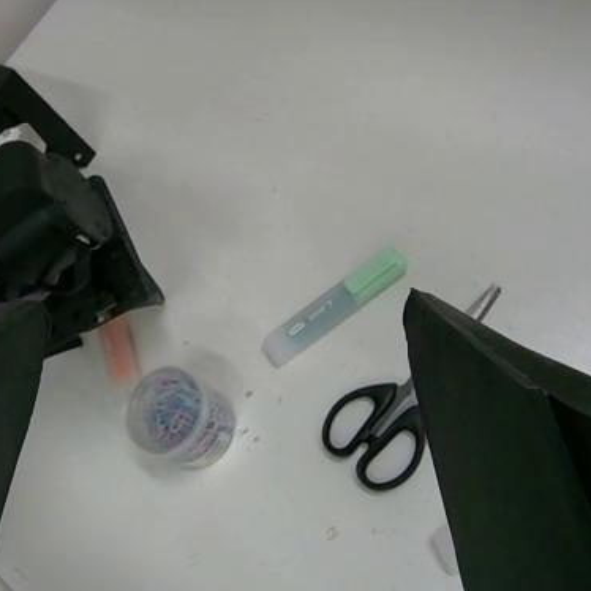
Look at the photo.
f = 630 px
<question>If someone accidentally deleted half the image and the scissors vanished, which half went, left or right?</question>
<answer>right</answer>
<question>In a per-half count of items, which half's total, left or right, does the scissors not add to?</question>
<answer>left</answer>
